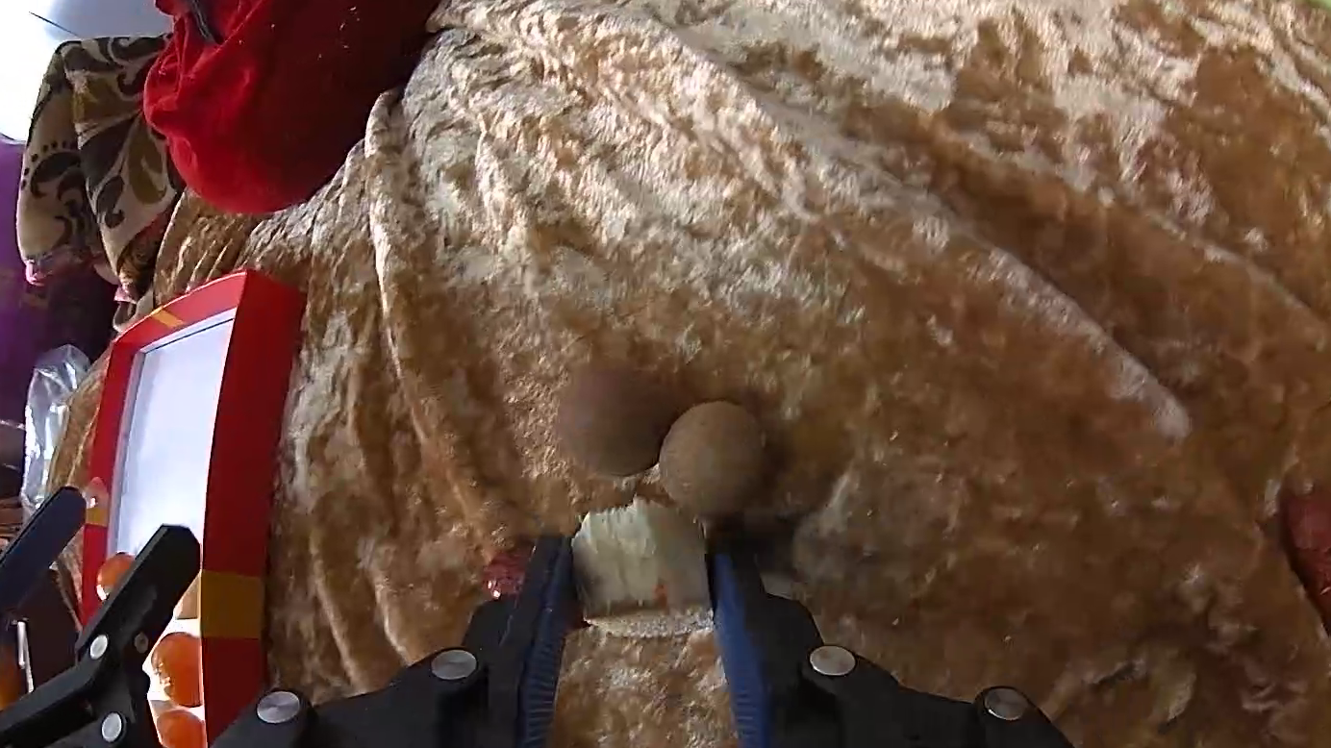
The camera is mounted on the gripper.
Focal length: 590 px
### How wide must the gripper open to fit around the brown round fruit near (715, 448)? (in mm)
19mm.

### Estimate the camera's range to the brown round fruit near (715, 448).
[1] 55mm [2] 105mm
[2] 105mm

